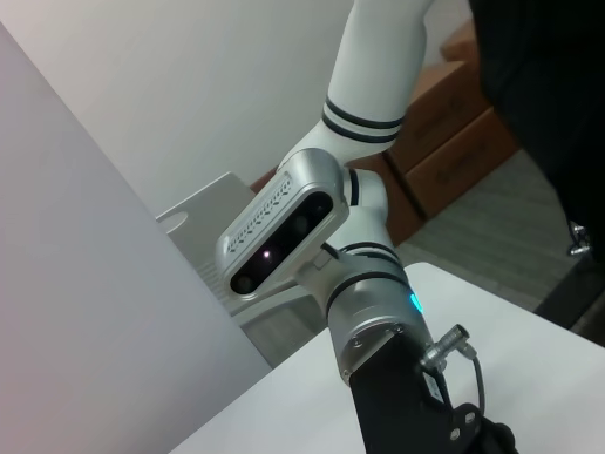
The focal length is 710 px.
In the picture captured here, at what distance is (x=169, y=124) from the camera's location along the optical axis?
2689 mm

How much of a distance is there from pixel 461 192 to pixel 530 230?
0.530 metres

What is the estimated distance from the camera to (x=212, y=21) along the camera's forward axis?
2697 millimetres

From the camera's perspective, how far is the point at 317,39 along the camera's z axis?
113.55 inches

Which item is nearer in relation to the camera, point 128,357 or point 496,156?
point 128,357

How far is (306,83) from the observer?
2894mm

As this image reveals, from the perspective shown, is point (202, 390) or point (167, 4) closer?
point (202, 390)

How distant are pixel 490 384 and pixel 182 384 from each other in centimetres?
39.0

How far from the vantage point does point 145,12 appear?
8.465ft

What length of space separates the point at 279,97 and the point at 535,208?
42.95 inches

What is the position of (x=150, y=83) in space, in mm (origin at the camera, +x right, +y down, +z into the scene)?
(-559, -527, 2634)

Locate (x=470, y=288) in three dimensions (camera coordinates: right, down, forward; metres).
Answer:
(0.158, 0.057, 0.673)

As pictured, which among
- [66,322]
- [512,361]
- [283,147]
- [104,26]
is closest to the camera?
[512,361]

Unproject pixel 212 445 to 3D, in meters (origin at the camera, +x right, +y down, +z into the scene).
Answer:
(-0.088, 0.215, 0.705)

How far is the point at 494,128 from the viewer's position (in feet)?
9.002

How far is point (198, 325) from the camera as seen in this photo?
2.668 feet

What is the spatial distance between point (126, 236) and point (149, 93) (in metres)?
1.972

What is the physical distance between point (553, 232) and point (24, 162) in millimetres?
1773

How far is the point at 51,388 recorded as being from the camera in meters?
0.753

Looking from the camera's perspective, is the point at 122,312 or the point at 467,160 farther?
the point at 467,160

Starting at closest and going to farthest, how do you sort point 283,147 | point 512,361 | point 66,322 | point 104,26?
point 512,361
point 66,322
point 104,26
point 283,147

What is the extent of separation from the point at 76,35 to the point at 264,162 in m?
0.836

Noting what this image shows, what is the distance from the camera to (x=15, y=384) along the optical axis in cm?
73.8
